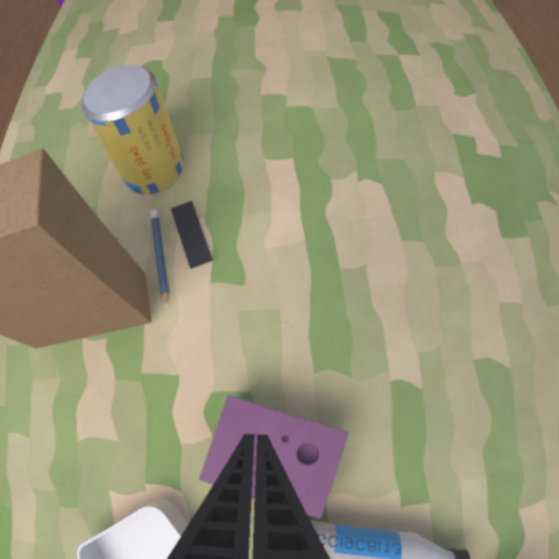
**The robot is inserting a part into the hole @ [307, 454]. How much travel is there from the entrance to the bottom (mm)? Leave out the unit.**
12

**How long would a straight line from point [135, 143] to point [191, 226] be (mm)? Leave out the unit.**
95

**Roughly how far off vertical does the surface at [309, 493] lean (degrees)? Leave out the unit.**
90

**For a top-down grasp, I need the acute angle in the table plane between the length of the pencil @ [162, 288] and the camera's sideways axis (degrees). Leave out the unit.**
76

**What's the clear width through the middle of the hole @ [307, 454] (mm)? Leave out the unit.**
16

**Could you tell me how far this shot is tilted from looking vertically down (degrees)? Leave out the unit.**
20

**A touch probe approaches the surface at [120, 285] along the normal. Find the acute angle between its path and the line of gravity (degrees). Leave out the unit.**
90

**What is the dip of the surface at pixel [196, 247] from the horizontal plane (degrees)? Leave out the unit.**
0

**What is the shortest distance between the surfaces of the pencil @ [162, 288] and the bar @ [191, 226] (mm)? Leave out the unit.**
13

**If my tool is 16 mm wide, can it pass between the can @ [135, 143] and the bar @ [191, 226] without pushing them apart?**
yes

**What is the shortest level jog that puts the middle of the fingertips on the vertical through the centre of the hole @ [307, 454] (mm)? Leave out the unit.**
31

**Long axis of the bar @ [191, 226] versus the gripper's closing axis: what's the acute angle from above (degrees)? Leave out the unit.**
66

